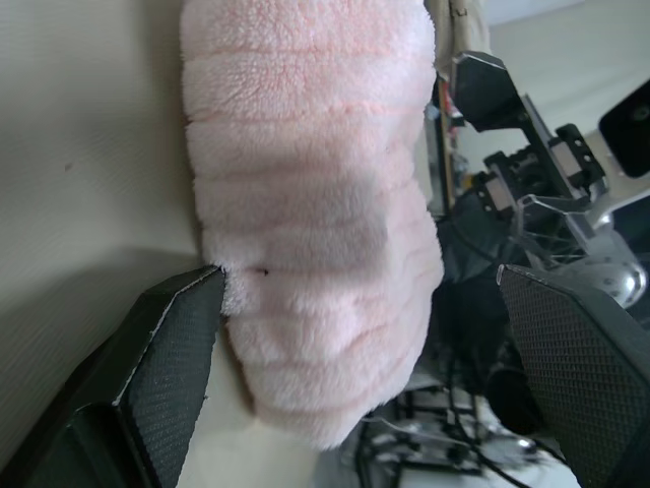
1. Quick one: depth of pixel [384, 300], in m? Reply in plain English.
It's 0.10 meters away.
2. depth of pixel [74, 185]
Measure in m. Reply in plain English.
0.07 meters from the camera.
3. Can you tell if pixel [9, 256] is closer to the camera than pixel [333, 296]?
Yes
